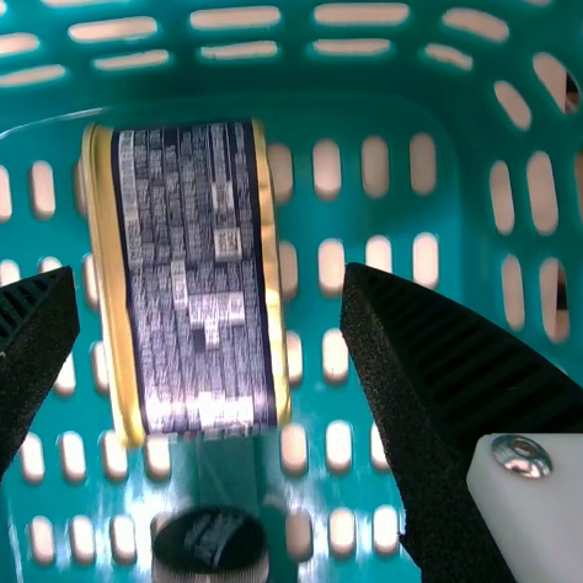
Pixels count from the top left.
> How much distance separates the camera from the can at 192,282?
By my estimate, the can at 192,282 is 13.2 cm from the camera.
> How much distance separates the camera from the coffee bottle at 212,539?
By my estimate, the coffee bottle at 212,539 is 15.7 cm from the camera.
> what's the real distance the coffee bottle at 212,539 to the can at 192,282
Between the coffee bottle at 212,539 and the can at 192,282, the distance is 8.8 cm.
